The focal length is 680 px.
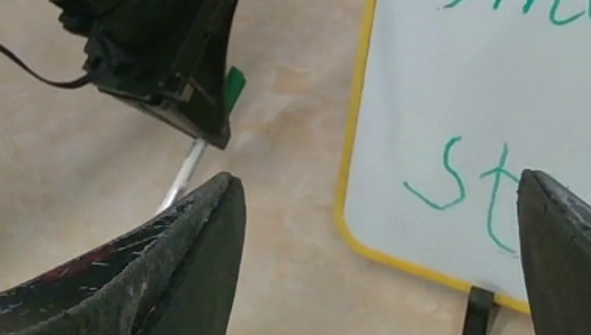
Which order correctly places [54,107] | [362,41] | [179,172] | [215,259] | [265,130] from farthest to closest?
[54,107]
[265,130]
[179,172]
[362,41]
[215,259]

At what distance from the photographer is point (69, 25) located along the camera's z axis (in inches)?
14.71

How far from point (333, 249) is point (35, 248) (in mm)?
203

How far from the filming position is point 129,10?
365 mm

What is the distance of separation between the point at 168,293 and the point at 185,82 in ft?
0.968

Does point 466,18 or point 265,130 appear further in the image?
point 265,130

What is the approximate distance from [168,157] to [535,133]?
0.279m

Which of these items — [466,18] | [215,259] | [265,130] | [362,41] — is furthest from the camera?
[265,130]

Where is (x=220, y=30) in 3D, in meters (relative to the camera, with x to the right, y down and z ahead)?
(-0.045, -0.084, 0.418)

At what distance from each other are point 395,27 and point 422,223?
0.110m

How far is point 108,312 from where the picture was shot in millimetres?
85

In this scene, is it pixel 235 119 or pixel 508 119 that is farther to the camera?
pixel 235 119

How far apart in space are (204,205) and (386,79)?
0.252 meters

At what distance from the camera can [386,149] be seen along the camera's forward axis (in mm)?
377

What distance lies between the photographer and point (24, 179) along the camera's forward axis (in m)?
0.529

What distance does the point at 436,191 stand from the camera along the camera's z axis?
369 mm

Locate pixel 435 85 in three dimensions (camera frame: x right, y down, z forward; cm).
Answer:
(7.4, -4.4, 35.2)

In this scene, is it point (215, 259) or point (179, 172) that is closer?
point (215, 259)

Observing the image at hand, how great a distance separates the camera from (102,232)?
1.596 feet

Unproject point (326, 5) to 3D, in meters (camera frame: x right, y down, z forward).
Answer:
(0.027, -0.140, 0.576)

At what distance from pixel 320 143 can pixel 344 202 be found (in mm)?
99

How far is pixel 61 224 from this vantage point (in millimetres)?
497

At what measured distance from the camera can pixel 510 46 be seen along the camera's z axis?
0.326m
